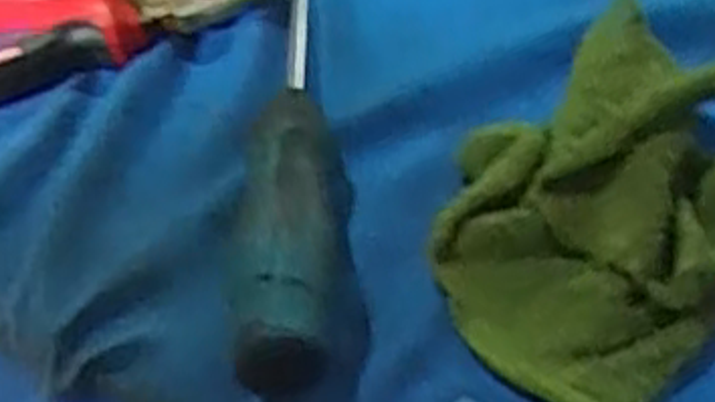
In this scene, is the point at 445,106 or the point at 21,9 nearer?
the point at 445,106

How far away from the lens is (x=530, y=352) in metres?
0.34

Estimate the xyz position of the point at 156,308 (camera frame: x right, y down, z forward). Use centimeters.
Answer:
(-5.8, 3.1, 36.5)

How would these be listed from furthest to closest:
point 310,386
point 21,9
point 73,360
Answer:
point 21,9
point 73,360
point 310,386

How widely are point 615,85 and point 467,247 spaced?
0.237 ft

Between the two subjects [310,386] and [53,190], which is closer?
[310,386]

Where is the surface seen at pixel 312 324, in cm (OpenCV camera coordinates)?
(-1.2, 3.3, 32.9)

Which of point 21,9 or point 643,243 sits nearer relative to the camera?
point 643,243

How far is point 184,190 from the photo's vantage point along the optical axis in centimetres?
38.6

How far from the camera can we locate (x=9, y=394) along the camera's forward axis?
0.39 metres

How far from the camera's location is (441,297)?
35.4cm

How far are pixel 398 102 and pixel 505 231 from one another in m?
0.07

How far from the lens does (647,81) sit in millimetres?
379

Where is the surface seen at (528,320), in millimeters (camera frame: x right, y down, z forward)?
(49, 34, 347)

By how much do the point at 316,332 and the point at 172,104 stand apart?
0.444ft

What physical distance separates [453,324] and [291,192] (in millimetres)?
60

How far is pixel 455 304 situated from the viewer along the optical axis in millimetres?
353

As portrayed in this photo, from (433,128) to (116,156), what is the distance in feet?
0.35

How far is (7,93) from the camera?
0.43m

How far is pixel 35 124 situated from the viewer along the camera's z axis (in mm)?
427

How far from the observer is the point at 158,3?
0.45m

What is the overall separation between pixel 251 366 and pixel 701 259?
0.13 m

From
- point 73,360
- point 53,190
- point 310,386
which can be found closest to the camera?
point 310,386
